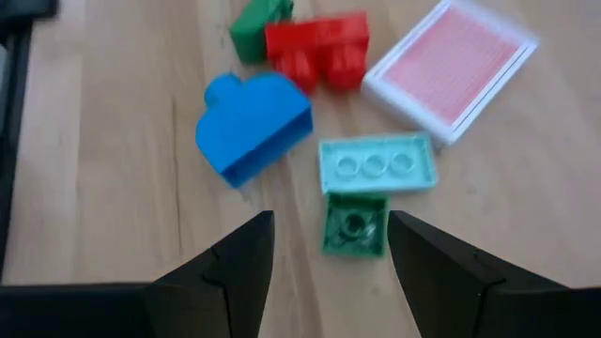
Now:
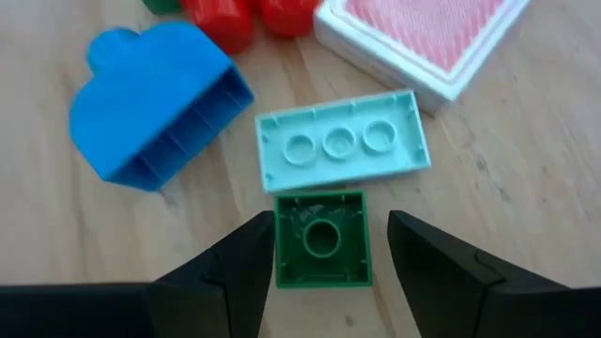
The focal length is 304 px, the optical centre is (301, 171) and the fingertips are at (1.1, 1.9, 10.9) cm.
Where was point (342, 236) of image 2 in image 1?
[368, 225]
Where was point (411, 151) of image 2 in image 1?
[423, 175]
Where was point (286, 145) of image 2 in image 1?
[338, 163]
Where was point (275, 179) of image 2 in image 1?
[329, 185]
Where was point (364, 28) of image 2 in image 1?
[396, 90]
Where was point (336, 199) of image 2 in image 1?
[367, 201]
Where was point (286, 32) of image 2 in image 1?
[342, 88]
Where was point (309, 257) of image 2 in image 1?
[343, 235]
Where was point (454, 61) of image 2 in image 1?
[455, 117]
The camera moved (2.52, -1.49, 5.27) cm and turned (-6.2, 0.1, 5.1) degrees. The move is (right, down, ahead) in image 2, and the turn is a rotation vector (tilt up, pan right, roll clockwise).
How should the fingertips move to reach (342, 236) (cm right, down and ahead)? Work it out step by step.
Match in image 1: (368, 225)
Lens distortion: small
With the camera's turn undone = (368, 225) rotated by (6.2, -0.1, -5.1) degrees = (370, 186)
Parallax in y = 186 - 236 = -50 px
Pixels from centre = 186 - 171 = 15 px
Depth = (focal length × move down - pixels from centre × move ahead) / parallax = (304 × (-1.49) - 15 × 5.27) / (-50) = (-452.96 - 79.05) / (-50) = -532.01 / (-50) = 10.6 cm
Right of the camera = (x - centre x) × depth / focal length = (342 - 301) × 10.6 / 304 = 1.4 cm
Down from the camera = (y - centre y) × depth / focal length = (236 - 171) × 10.6 / 304 = 2.3 cm
From the fingertips = (right, down, depth) - fingertips = (1.4, 2.3, 10.6) - (1.1, 1.9, 10.9) = (0.3, 0.4, -0.3) cm
Between the fingers? yes
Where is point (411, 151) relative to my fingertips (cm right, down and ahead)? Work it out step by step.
Match in image 1: (423, 175)
Lens distortion: small
With the camera's turn undone = (423, 175) rotated by (6.2, -0.1, -5.1) degrees = (422, 131)
Parallax in y = 131 - 151 = -20 px
Pixels from centre = 131 - 171 = -40 px
Depth = (focal length × move down - pixels from centre × move ahead) / parallax = (304 × (-1.49) - (-40) × 5.27) / (-20) = (-452.96 - (-210.8)) / (-20) = -242.16 / (-20) = 12.1 cm
Right of the camera = (x - centre x) × depth / focal length = (411 - 301) × 12.1 / 304 = 4.4 cm
Down from the camera = (y - centre y) × depth / focal length = (151 - 171) × 12.1 / 304 = -0.8 cm
From the fingertips = (right, down, depth) - fingertips = (4.4, -0.8, 12.1) - (1.1, 1.9, 10.9) = (3.3, -2.7, 1.2) cm
Between the fingers? no
